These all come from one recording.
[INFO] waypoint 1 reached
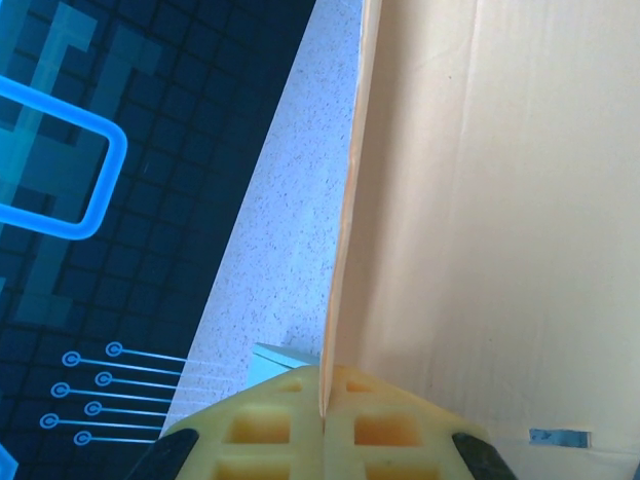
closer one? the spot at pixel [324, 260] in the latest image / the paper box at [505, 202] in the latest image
paper box at [505, 202] in the latest image
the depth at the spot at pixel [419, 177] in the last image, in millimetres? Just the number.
141
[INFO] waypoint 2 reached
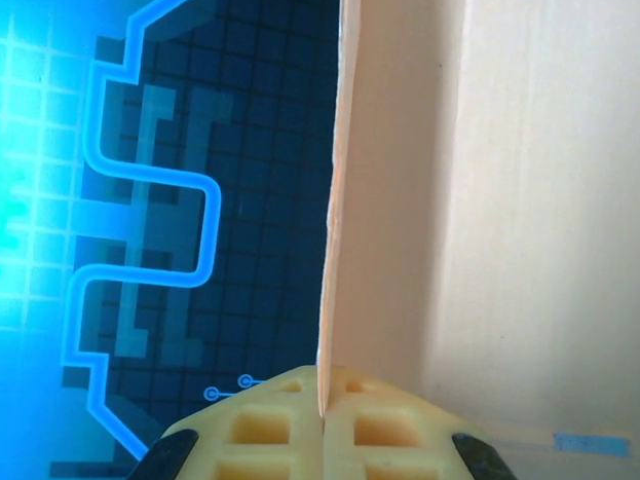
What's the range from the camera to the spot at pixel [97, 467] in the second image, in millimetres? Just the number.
468
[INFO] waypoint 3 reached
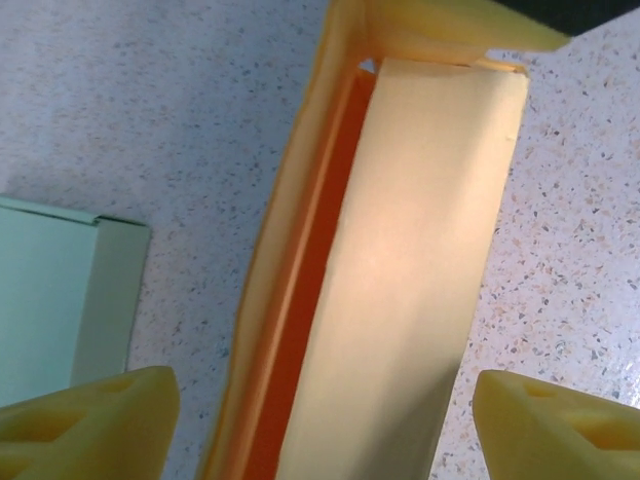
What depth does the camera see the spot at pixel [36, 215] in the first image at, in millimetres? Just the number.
403
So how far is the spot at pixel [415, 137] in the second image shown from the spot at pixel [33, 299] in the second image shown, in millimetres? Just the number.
479
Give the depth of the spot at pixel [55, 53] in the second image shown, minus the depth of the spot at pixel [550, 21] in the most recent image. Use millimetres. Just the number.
358
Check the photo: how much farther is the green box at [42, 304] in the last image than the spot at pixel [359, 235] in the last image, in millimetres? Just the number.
125
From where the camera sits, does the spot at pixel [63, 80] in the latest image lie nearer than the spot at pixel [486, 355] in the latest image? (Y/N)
N
